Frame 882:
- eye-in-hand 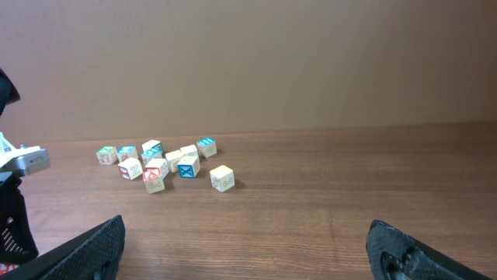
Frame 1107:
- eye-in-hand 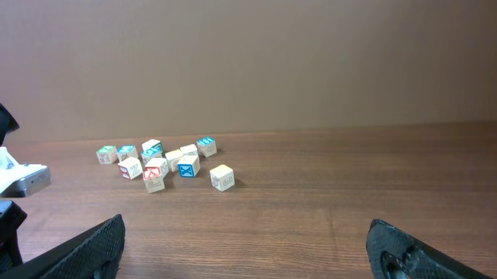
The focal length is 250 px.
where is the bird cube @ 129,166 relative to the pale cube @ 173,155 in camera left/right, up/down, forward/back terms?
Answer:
7.9 centimetres to the left; 1.8 centimetres down; 1.3 centimetres back
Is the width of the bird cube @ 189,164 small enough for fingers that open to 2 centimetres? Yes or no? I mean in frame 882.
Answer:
no
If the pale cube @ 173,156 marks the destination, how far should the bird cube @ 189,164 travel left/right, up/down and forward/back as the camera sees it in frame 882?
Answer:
3.7 centimetres to the left; 1.2 centimetres up; 2.9 centimetres forward
